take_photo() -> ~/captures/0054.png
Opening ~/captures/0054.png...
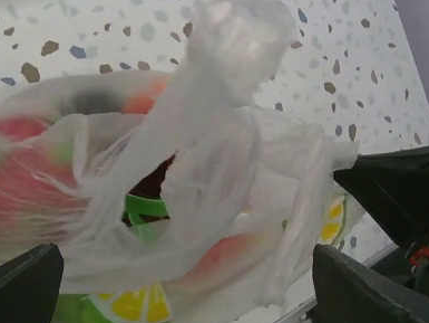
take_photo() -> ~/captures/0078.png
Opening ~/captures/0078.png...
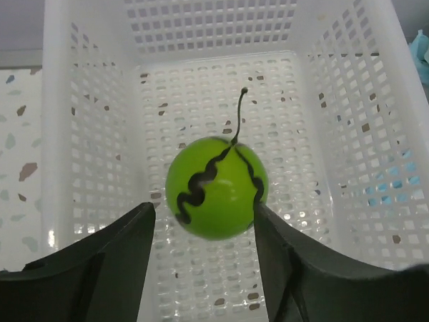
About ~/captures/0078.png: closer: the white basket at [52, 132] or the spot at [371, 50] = The white basket at [52, 132]
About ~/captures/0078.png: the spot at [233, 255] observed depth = 0.262 metres
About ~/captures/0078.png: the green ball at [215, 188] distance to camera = 0.182 metres
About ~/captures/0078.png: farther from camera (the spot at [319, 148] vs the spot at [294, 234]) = The spot at [319, 148]
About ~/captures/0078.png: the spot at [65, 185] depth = 0.180 metres
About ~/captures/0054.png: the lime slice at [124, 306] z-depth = 0.293 metres
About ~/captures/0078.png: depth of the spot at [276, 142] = 0.291 metres
